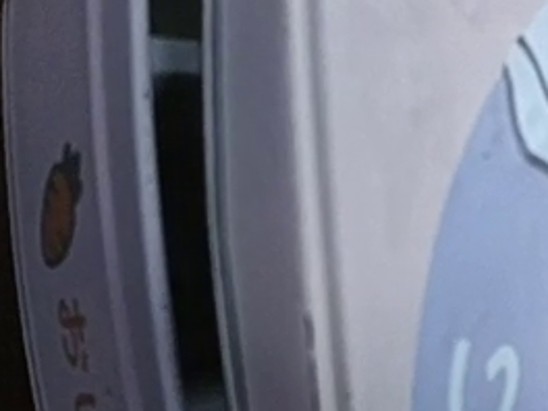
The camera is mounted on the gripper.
The camera is separated from the surface at [75, 299] by 0.080m.
The pale rabbit tin at [347, 239] is at a depth of 0.063m.
Looking through the camera, the surface at [310, 389] is about 0.060m away.
